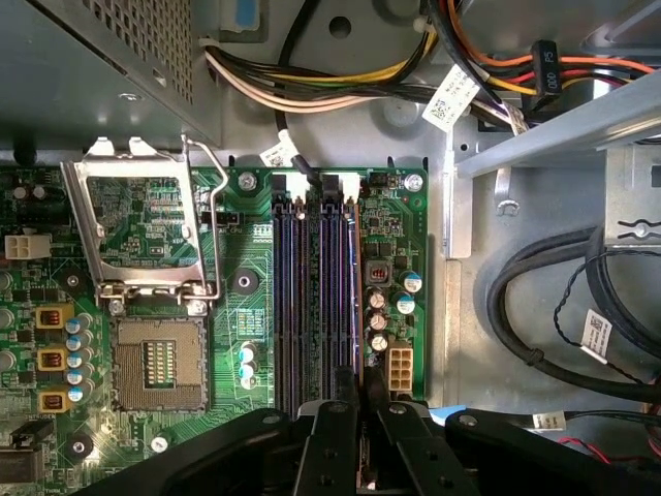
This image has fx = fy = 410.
measured depth of the small white connector at x=400, y=364: 17.2 cm.
distance camera to the point at x=123, y=288: 17.2 cm.
depth to the motherboard at x=249, y=342: 18.0 cm.
depth of the point at x=167, y=277: 17.1 cm.
dist the small white connector at x=400, y=364 to the motherboard at x=249, y=342: 6.6 cm.
Euclidean distance the point at x=210, y=278 to the point at x=2, y=307: 9.2 cm.
farther object (the point at x=210, y=278 | the point at x=581, y=106): The point at x=210, y=278.
